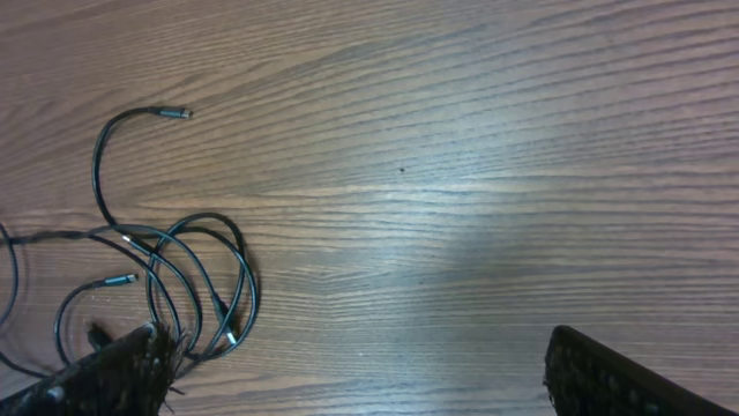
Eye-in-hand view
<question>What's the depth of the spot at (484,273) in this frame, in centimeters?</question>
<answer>Close to 29.0 centimeters.</answer>
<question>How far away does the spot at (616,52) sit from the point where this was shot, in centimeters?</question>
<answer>26.9 centimeters.</answer>
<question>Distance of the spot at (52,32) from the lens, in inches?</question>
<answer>Close to 16.0 inches.</answer>
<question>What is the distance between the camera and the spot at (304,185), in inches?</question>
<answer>That's 13.0 inches.</answer>
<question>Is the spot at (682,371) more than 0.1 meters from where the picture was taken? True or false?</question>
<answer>true</answer>
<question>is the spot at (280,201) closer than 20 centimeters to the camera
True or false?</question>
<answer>false</answer>
